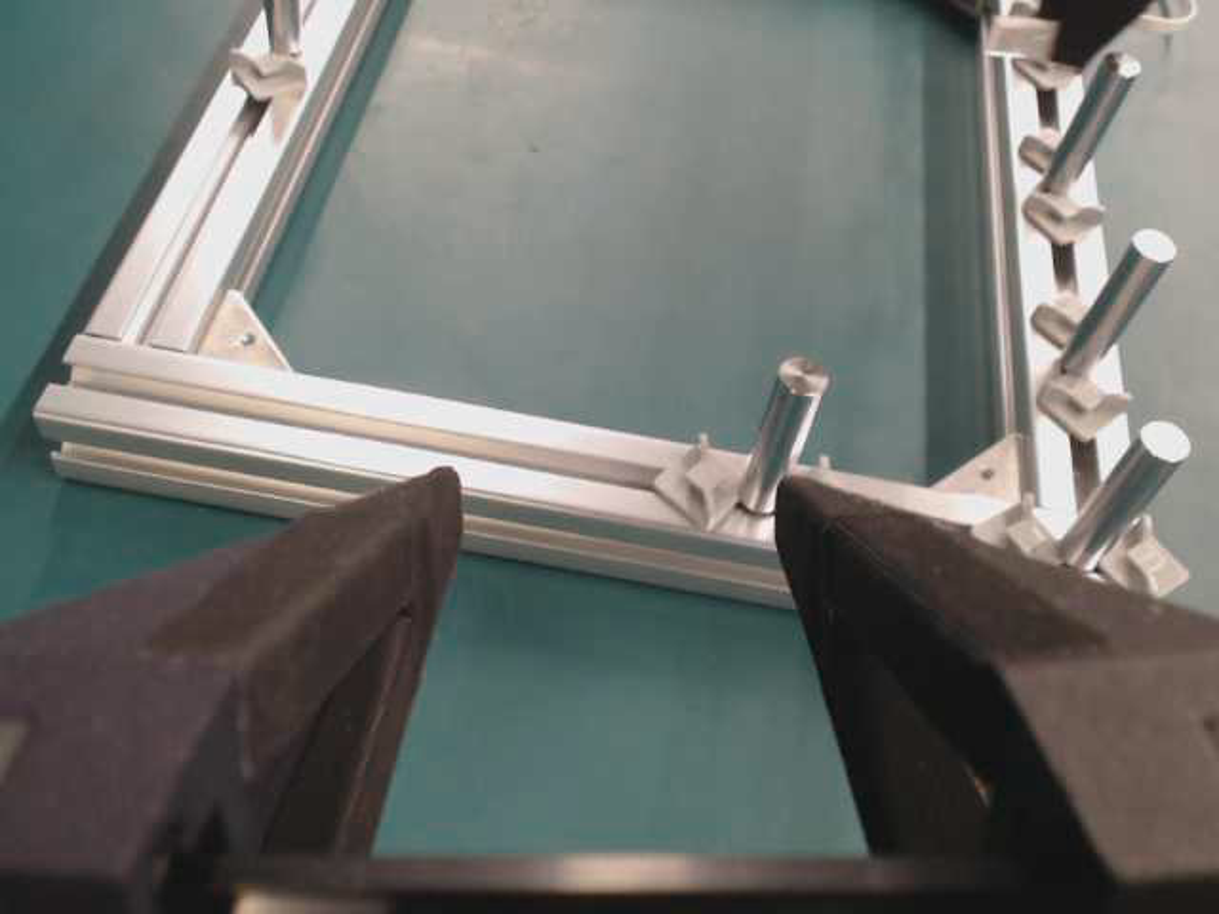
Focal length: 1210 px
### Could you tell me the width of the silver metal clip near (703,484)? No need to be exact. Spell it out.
Twenty millimetres

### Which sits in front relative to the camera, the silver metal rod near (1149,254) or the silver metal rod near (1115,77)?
The silver metal rod near (1149,254)

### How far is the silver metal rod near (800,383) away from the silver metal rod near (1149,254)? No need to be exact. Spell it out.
One hundred thirteen millimetres

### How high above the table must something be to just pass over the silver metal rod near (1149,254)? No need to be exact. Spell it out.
Ninety-two millimetres

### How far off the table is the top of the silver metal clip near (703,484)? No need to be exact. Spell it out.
Thirty-nine millimetres

